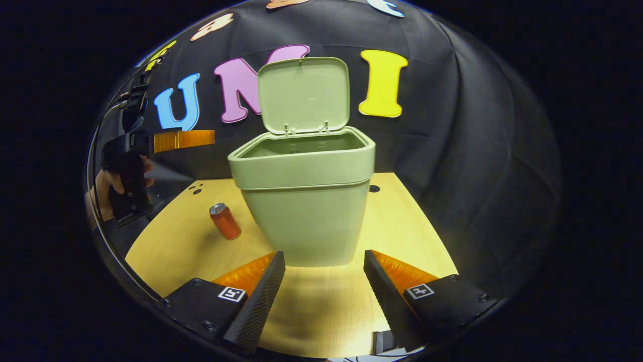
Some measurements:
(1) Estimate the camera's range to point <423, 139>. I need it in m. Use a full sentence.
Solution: The depth of point <423, 139> is 0.536 m.
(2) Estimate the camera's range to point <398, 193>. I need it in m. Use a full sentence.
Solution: The depth of point <398, 193> is 0.558 m.
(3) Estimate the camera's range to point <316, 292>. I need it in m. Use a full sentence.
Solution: The depth of point <316, 292> is 0.263 m.
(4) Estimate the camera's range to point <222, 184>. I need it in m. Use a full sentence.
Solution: The depth of point <222, 184> is 0.725 m.
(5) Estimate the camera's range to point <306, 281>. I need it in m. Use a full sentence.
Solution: The depth of point <306, 281> is 0.289 m.
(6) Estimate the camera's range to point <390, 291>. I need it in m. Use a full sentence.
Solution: The depth of point <390, 291> is 0.073 m.
